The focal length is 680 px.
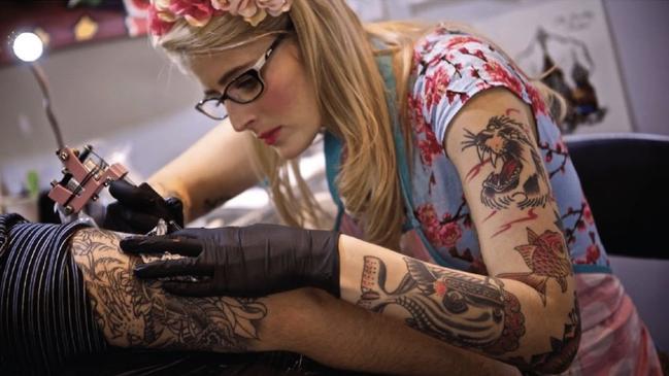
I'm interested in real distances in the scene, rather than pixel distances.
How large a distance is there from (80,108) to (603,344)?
6.90ft

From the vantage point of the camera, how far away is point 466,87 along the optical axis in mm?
1032

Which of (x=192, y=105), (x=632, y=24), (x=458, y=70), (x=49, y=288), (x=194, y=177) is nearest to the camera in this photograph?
(x=49, y=288)

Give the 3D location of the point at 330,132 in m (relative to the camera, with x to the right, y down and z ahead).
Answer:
(-0.01, -0.11, 1.36)

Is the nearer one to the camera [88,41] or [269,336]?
[269,336]

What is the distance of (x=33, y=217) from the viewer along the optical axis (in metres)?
2.18

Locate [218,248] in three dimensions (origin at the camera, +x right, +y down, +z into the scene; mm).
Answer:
(-152, 79, 884)

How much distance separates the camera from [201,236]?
898mm

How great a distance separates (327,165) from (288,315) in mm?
526

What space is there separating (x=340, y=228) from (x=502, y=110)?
539 mm

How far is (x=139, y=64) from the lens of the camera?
8.31 feet

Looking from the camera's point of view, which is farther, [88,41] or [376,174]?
[88,41]

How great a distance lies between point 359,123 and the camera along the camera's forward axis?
1.20 metres

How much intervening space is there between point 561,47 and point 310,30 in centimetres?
111

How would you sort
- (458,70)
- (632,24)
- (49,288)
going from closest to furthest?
(49,288) → (458,70) → (632,24)

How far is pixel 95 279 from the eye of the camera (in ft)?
2.90

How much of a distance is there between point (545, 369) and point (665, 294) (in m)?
1.13

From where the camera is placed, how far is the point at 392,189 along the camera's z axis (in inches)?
48.6

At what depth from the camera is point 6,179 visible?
8.54 ft

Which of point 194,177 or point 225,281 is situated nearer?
point 225,281

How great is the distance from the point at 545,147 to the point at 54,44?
2.02 meters

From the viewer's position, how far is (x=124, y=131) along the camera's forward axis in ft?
8.44

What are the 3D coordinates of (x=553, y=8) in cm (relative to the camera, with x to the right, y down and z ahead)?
(64, -53, 200)
